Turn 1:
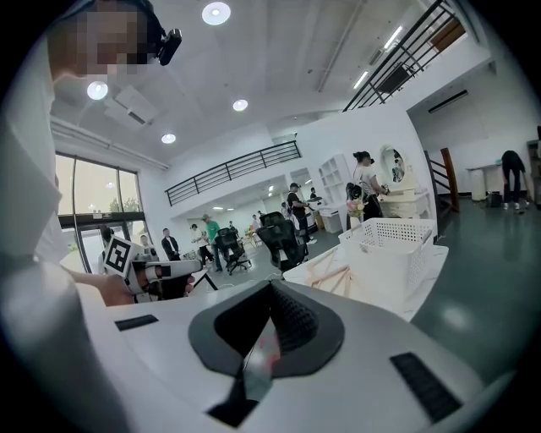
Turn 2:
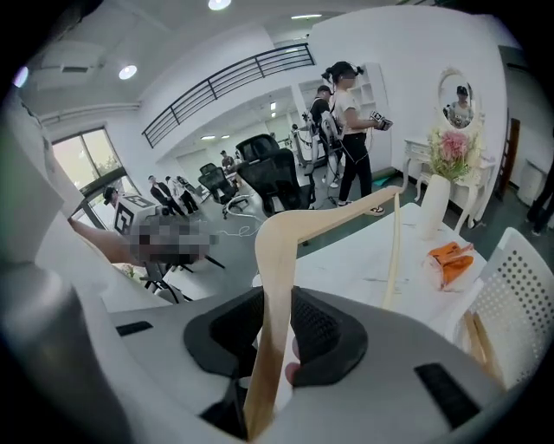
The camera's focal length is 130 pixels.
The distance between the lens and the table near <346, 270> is 1.1 feet.
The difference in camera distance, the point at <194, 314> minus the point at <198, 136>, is -11.5 feet.
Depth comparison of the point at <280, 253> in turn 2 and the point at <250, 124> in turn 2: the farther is the point at <250, 124> in turn 2.
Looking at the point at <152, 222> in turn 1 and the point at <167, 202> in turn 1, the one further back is the point at <167, 202> in turn 1.
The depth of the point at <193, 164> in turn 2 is 13.4 feet.
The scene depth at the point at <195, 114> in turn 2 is 9.5 feet.
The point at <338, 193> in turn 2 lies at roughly 6.4 feet from the camera.
